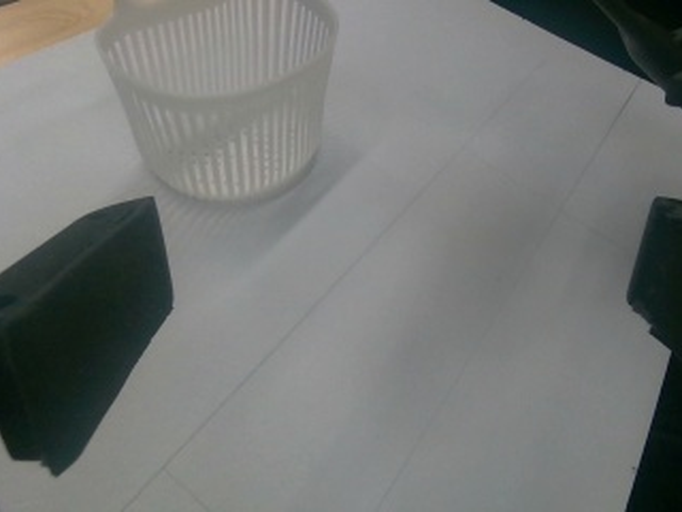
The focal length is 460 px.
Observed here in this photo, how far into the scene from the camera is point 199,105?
0.765 ft

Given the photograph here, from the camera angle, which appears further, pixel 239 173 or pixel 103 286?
pixel 239 173

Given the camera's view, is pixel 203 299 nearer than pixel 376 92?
Yes

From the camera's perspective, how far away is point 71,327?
6.4 cm

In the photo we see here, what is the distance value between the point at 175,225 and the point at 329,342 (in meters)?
0.12

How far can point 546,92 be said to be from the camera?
0.44 meters

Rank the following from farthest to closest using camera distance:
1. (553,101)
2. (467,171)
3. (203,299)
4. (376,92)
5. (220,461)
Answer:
(553,101), (376,92), (467,171), (203,299), (220,461)

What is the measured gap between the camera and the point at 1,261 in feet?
0.88

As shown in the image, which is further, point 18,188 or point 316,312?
point 18,188

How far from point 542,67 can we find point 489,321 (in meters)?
0.31

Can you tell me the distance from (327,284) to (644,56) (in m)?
0.21

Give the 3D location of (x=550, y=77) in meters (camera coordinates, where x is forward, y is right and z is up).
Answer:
(0.452, 0.212, 0.180)

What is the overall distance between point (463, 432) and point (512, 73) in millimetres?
355

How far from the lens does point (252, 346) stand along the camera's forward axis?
259 millimetres

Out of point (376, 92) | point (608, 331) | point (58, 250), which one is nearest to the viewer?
point (58, 250)

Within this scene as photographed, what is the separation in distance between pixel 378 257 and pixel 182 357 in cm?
13.2

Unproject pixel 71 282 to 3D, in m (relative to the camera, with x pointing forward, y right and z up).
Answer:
(0.064, -0.036, -0.004)

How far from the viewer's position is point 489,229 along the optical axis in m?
0.33

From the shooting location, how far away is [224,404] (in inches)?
9.46

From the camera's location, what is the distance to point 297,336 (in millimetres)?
266

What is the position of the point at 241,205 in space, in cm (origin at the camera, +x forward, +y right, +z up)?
(31.2, -6.5, 3.3)

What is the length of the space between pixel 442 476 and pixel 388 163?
0.722 ft

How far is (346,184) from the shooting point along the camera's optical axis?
33.5 cm
